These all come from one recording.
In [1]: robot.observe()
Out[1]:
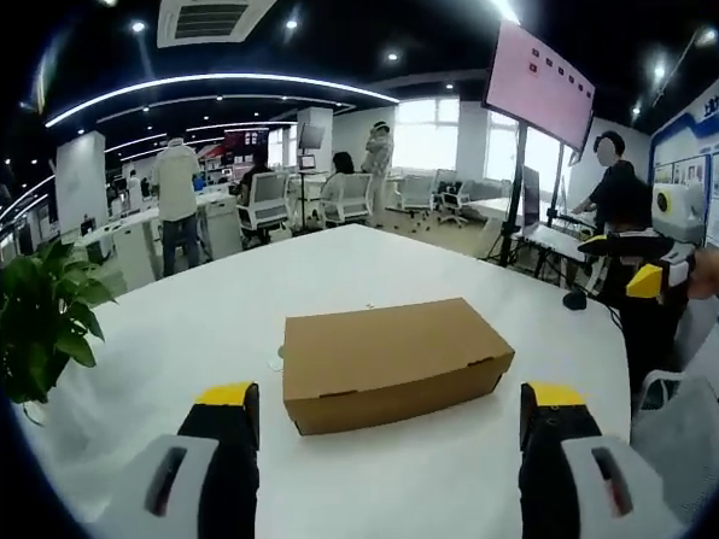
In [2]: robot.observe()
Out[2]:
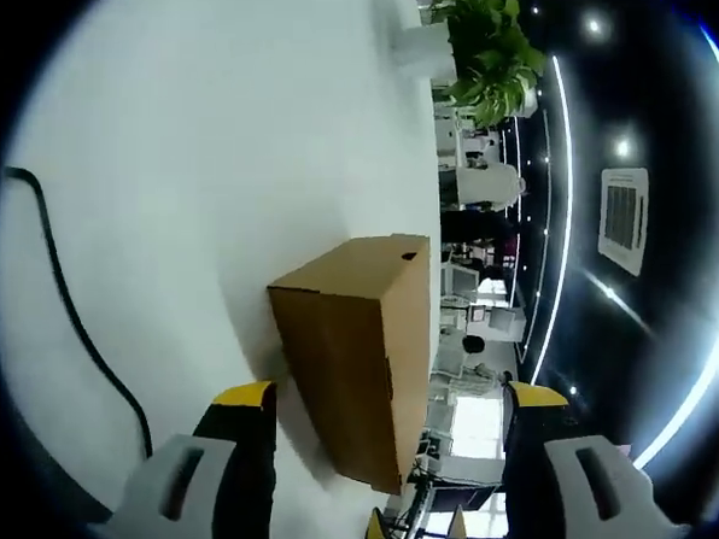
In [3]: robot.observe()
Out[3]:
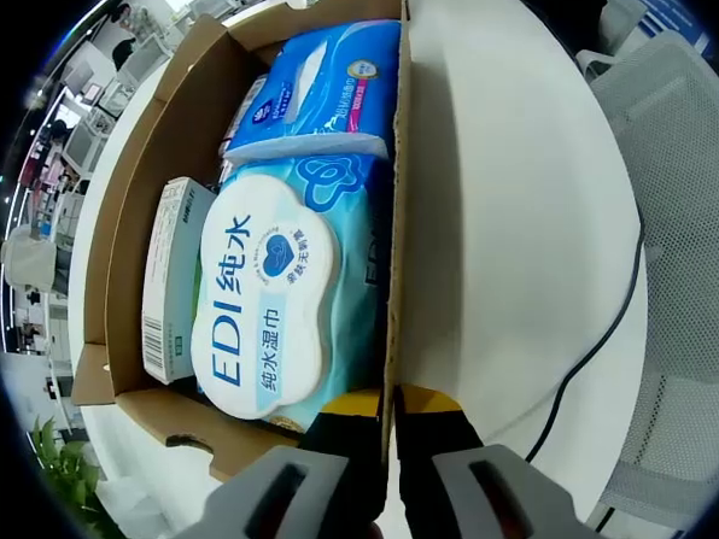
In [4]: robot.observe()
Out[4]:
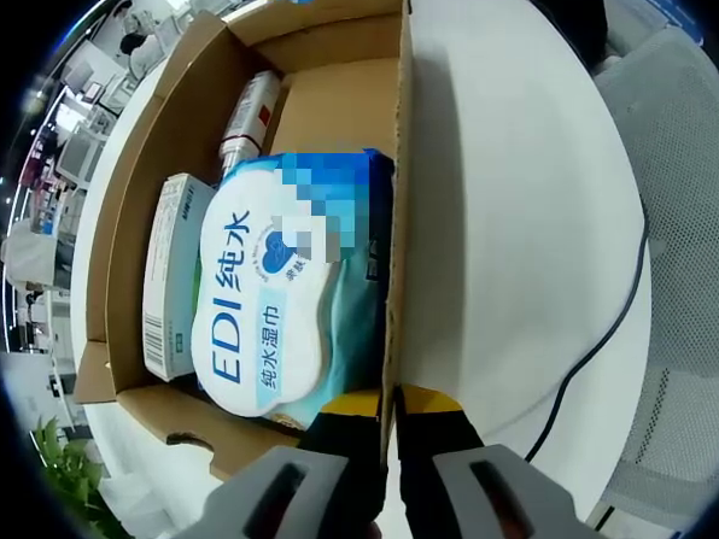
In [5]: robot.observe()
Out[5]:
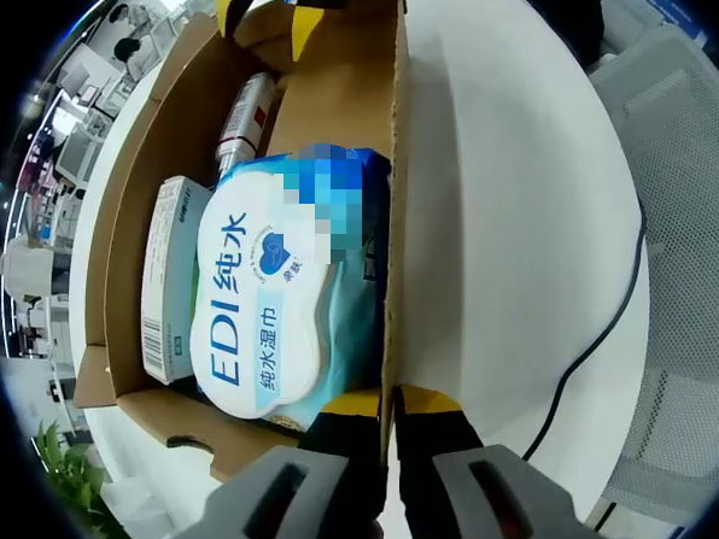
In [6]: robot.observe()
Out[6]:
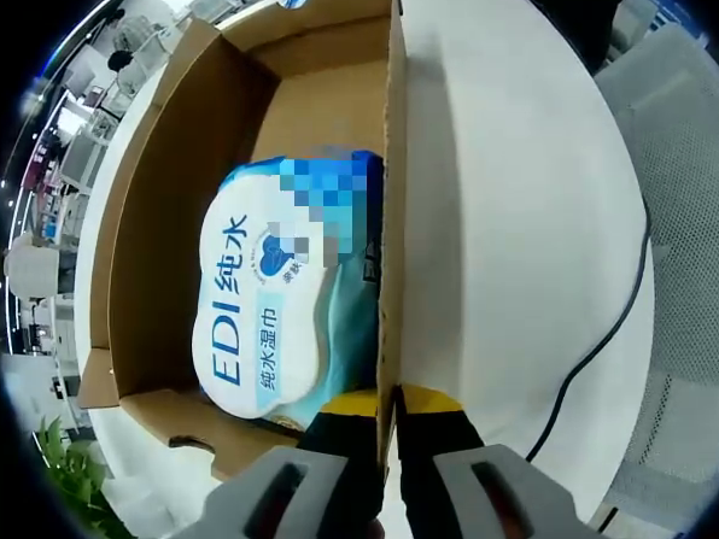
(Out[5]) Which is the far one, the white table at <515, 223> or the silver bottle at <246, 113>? the silver bottle
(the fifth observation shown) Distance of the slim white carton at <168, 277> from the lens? 10.8 cm
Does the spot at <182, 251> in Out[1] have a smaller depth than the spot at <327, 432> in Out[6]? no
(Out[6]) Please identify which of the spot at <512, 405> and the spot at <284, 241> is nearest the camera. the spot at <284, 241>
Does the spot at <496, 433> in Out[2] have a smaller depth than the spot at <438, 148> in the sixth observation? no
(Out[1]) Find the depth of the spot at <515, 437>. 24.4 cm
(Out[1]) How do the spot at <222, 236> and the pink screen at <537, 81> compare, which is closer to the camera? the pink screen at <537, 81>
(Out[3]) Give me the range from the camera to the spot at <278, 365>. 8.9 cm
